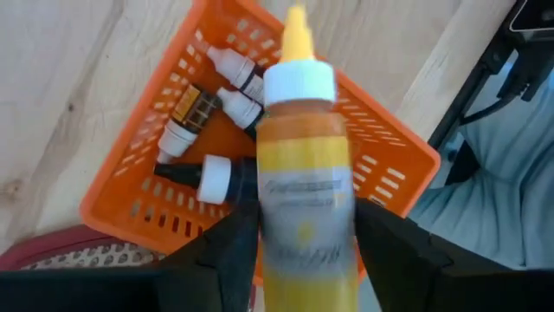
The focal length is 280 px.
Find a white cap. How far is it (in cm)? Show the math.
Location: (210, 194)
Edge pixels: (209, 203), (219, 157)
Span in the image = √((219 − 209)² + (203 − 157)²) = 47 px
Actual span ≈ 2.5 cm
Depth = focal length × actual span / span in the image = 280 × 2.5 / 47 = 14.9 cm
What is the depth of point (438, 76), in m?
0.21
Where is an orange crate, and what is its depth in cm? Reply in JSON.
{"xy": [144, 209], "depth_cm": 13.5}
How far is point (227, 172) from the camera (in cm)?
15.2
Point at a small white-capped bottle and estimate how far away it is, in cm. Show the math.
Location: (237, 68)
Edge pixels: (231, 82), (247, 58)
Span in the image = √((247 − 231)² + (82 − 58)²) = 29 px
Actual span ≈ 1.6 cm
Depth = focal length × actual span / span in the image = 280 × 1.6 / 29 = 15.4 cm
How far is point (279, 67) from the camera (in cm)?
9.6
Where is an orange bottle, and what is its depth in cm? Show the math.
Location: (305, 169)
Edge pixels: (257, 161), (349, 157)
Span in the image = √((349 − 257)² + (161 − 157)²) = 92 px
Actual span ≈ 3.2 cm
Depth = focal length × actual span / span in the image = 280 × 3.2 / 92 = 9.7 cm
